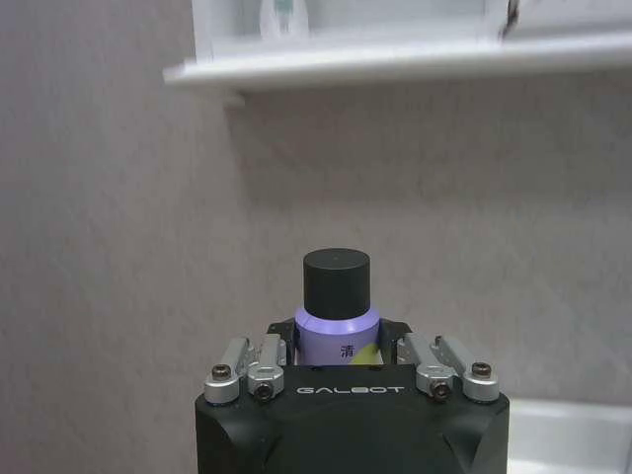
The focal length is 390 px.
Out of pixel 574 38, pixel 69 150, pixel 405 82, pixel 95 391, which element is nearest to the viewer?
pixel 574 38

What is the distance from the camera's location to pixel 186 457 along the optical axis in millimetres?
589

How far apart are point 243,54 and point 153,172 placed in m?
0.224

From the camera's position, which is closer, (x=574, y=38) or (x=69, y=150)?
(x=574, y=38)

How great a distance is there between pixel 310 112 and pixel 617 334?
0.438m

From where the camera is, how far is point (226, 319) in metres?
0.529

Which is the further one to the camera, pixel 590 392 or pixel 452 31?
pixel 590 392

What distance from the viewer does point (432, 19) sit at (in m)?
0.413

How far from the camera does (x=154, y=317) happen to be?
0.551 meters

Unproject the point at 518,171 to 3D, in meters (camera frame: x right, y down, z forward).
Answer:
(0.222, -0.079, 0.426)

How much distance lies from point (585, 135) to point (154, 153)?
1.662ft

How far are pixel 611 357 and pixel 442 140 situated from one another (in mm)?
320

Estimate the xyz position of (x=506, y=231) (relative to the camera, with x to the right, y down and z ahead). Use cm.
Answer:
(21.5, -1.3, 44.0)

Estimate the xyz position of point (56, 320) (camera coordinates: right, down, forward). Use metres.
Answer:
(-0.398, 0.119, 0.584)

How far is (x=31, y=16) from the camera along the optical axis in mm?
501

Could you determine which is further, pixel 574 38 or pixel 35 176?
pixel 35 176

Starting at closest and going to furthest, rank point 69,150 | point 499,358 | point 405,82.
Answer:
point 405,82
point 499,358
point 69,150

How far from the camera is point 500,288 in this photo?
0.454m

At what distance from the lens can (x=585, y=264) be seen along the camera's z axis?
43.2cm

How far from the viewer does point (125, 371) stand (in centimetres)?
57.9

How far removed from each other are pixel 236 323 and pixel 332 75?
0.342 m

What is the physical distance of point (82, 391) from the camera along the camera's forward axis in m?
0.601

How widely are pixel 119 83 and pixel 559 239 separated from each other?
1.864ft
